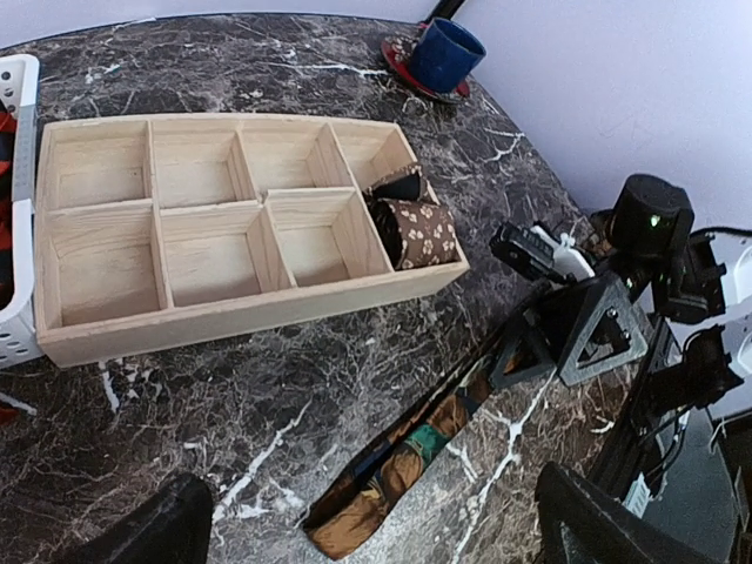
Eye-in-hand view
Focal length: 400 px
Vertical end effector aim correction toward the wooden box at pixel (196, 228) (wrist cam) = Up
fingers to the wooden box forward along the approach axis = 0.194 m
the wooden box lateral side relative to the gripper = Left
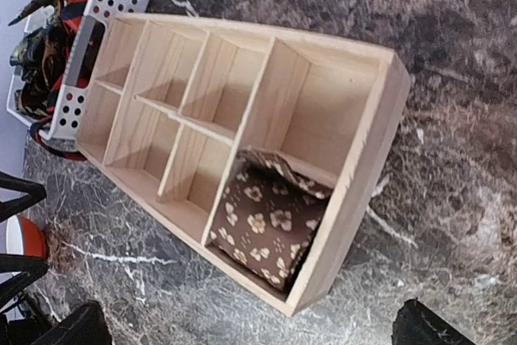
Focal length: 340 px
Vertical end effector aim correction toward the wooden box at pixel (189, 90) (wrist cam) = Up
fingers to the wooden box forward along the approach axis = 0.201 m
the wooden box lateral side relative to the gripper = Left
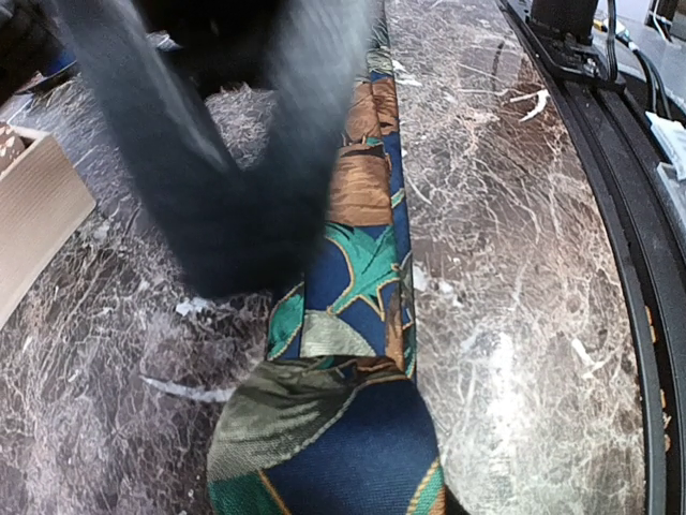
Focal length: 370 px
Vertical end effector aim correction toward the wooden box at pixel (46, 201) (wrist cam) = Up
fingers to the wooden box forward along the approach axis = 0.081 m
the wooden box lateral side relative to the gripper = Left
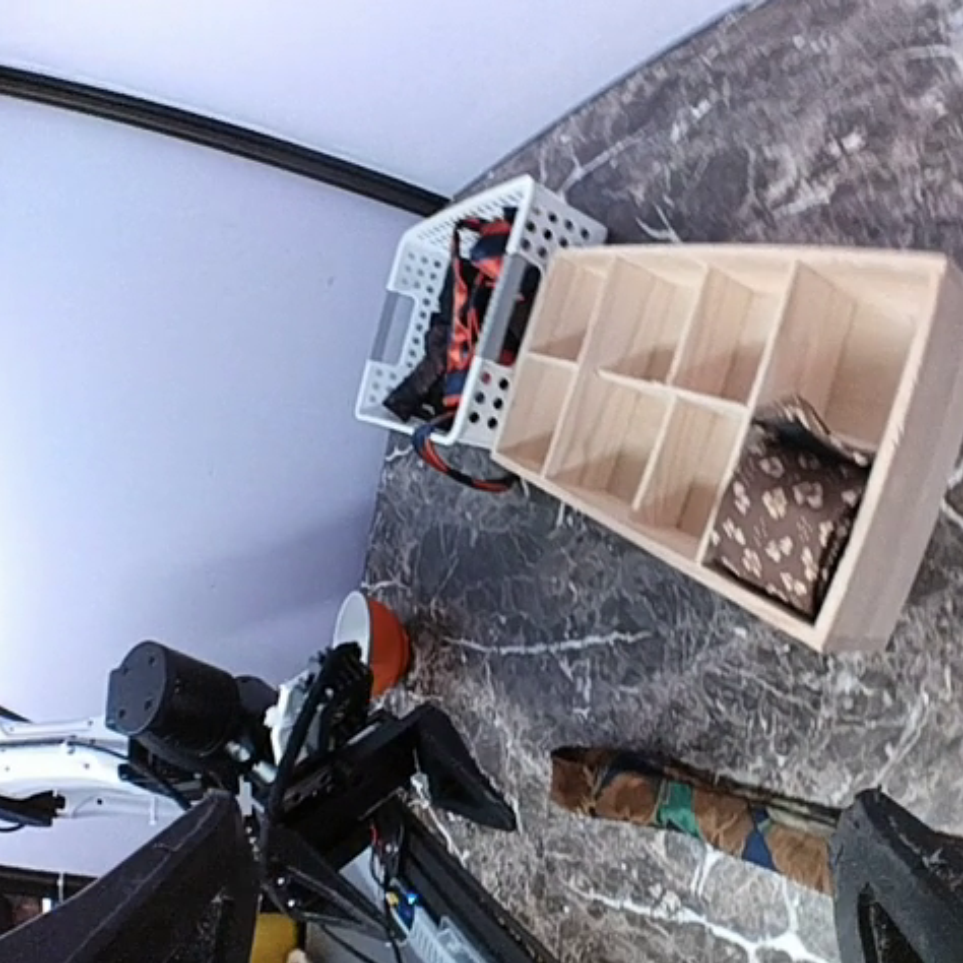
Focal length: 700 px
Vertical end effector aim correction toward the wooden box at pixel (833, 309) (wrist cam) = Up
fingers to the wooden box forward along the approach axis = 0.253 m
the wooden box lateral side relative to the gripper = Right
